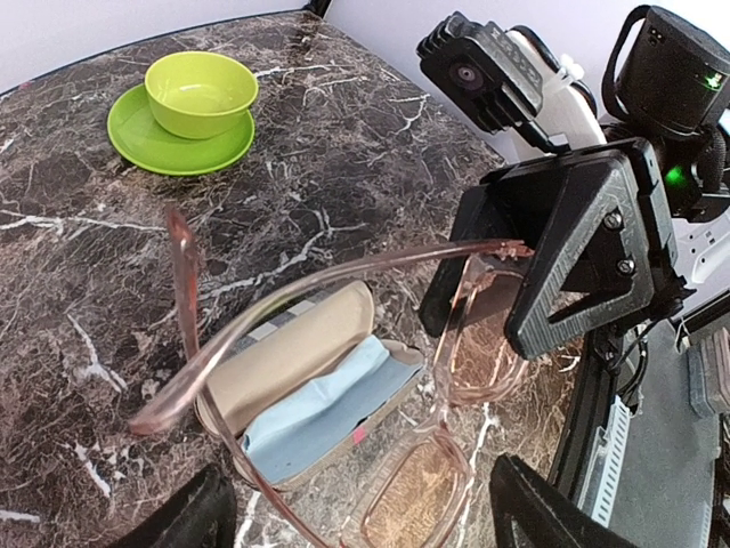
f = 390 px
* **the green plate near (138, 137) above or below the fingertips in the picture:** above
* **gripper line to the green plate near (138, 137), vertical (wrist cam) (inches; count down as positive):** -3.1
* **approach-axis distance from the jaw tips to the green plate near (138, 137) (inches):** 11.0
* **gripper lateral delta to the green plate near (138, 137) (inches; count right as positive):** -8.3
